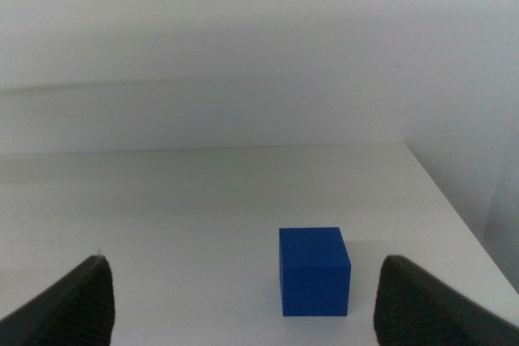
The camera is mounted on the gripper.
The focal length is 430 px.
- Forward distance along the gripper's axis, fingertips to the blue cube?
- about 17.5 centimeters
- With respect to the gripper, is the blue cube located on the left or on the right?
- right
